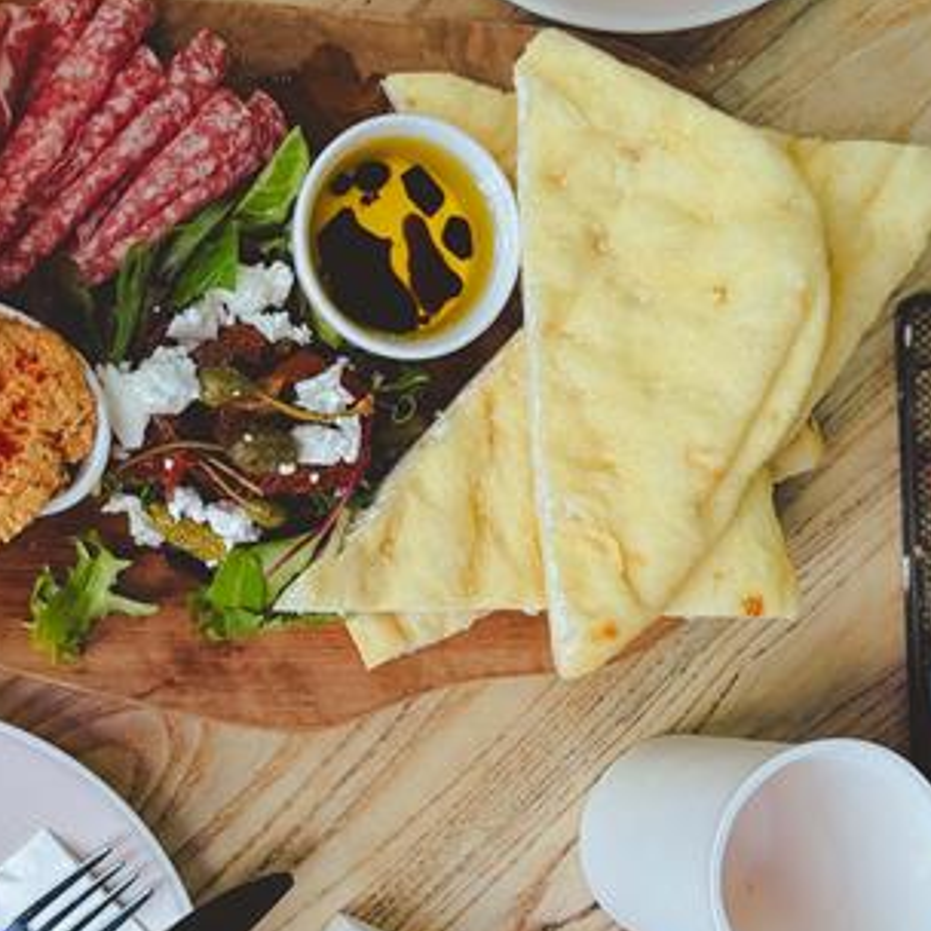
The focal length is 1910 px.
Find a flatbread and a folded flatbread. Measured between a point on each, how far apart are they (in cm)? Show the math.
Flatbread: at (653, 332), depth ≈ 56.9 cm
Folded flatbread: at (476, 442), depth ≈ 58.3 cm
Gap in the image plane ≈ 6.0 cm
Depth gap = 58.3 - 56.9 = 1.4 cm
Distance = sqrt(gap in the image plane^2 + depth gap^2) = sqrt(6.0^2 + 1.4^2) = 6.2 cm
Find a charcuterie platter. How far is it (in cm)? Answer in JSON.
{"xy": [136, 335], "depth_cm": 58.8}
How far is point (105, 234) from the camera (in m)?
0.583
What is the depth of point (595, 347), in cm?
56.8
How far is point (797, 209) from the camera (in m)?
0.559
